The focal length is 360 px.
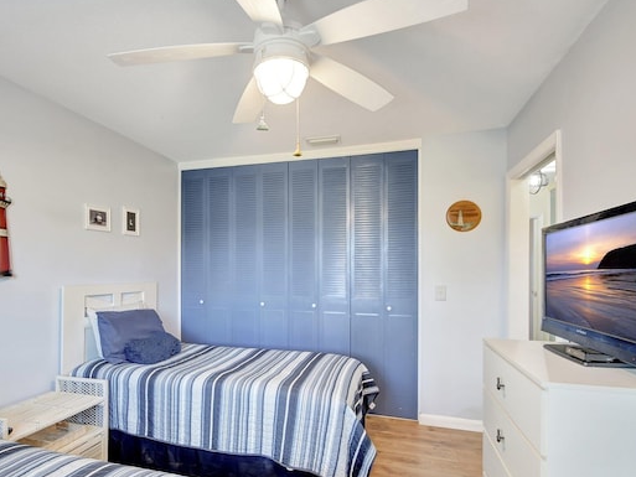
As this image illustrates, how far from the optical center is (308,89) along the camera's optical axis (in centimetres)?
226

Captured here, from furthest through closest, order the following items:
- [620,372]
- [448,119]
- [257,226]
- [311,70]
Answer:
[257,226], [448,119], [311,70], [620,372]

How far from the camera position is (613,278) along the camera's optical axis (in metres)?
1.27

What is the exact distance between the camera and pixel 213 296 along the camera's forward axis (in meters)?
3.61

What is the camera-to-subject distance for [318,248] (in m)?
3.39

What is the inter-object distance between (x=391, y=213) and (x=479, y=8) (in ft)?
6.04

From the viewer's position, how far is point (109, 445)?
2.21 m

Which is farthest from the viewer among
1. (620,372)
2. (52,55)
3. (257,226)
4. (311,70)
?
(257,226)

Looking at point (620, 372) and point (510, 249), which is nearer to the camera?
point (620, 372)

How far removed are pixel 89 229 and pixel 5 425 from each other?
143 centimetres

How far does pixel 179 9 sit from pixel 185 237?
256cm

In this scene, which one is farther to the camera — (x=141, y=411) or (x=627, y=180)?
(x=141, y=411)

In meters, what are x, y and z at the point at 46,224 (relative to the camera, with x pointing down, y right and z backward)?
(-0.09, -1.80, -2.25)

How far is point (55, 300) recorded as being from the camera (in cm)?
229

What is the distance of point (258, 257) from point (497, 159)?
2257 mm

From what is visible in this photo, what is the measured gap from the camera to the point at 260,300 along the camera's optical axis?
11.5 feet

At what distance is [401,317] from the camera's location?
3201mm

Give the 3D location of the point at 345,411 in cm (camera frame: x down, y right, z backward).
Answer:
(91, 14, -187)

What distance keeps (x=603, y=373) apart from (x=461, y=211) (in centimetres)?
203

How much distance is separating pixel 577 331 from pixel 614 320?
0.85 feet

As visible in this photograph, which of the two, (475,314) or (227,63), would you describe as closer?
(227,63)

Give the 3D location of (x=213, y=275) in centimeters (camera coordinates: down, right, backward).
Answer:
(39, -108, -362)

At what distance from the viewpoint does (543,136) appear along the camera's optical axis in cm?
222
